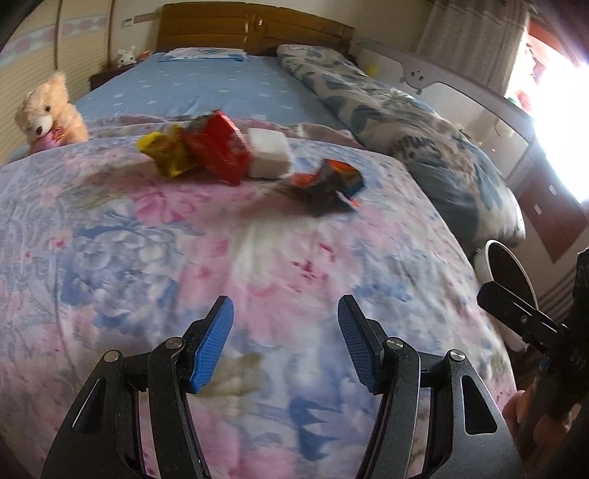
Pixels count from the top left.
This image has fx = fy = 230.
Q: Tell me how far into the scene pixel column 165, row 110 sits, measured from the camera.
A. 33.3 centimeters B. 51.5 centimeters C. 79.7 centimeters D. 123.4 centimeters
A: B.
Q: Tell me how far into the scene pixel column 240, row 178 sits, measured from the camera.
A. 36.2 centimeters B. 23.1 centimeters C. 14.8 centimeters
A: B.
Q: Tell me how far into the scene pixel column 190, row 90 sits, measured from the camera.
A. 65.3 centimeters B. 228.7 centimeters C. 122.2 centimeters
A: A.
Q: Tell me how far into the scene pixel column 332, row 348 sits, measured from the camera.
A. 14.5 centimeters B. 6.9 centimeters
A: A.
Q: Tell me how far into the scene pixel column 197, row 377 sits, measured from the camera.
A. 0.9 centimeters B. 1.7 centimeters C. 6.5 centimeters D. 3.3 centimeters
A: C.
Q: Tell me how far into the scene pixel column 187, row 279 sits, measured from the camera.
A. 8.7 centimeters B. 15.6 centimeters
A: B.
